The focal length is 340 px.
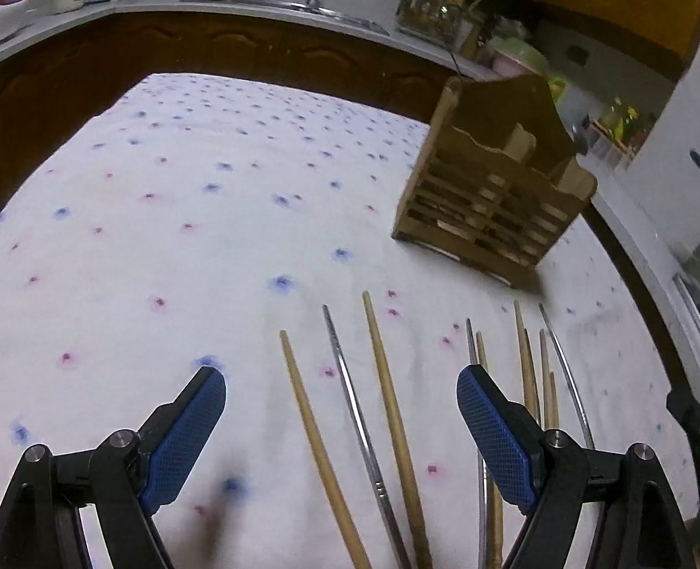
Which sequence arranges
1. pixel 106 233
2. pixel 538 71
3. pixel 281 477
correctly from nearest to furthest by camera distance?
pixel 281 477, pixel 106 233, pixel 538 71

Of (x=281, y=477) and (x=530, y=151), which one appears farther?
(x=530, y=151)

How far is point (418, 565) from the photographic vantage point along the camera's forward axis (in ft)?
0.456

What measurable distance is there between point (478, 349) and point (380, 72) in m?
1.156

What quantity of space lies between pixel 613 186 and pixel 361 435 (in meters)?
0.869

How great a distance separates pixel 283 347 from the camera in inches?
8.11

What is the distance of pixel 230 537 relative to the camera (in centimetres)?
12.6

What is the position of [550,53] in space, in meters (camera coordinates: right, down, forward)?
(1.075, -1.209, 1.267)

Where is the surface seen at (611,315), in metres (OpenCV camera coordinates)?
(0.340, 0.041, 0.349)

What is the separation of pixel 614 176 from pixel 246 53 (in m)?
1.284

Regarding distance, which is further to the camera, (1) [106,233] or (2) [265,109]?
(2) [265,109]

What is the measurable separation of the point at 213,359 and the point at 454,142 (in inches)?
8.78

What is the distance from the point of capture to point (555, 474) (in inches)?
2.33

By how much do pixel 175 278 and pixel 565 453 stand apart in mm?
230

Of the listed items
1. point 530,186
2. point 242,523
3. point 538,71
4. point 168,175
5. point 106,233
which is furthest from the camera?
point 538,71

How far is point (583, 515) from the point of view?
17.5 cm

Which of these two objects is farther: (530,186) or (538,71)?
(538,71)

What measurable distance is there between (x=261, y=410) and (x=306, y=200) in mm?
196

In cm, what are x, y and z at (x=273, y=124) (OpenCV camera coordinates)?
(-9.4, -20.0, 38.7)

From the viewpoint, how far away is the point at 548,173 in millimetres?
278

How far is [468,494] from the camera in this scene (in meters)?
0.174

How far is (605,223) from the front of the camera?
0.509m

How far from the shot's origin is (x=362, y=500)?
0.521ft
